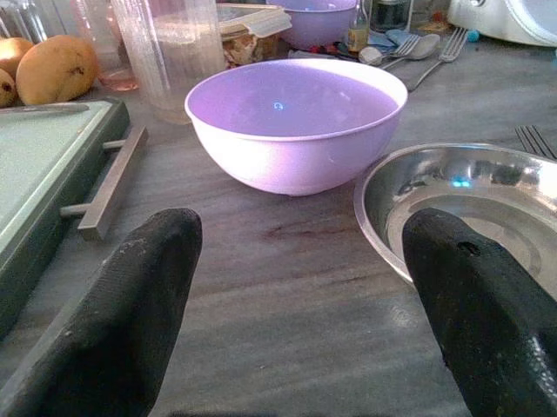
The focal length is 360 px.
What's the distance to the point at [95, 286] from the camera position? 6.2 cm
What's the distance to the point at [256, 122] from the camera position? 26.7 cm
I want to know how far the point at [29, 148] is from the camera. 28.0 cm
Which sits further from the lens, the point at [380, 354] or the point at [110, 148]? the point at [110, 148]
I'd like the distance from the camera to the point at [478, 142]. 27.4 cm
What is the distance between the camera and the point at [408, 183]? 21.3 cm
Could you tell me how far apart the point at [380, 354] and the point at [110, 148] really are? 25.6 cm
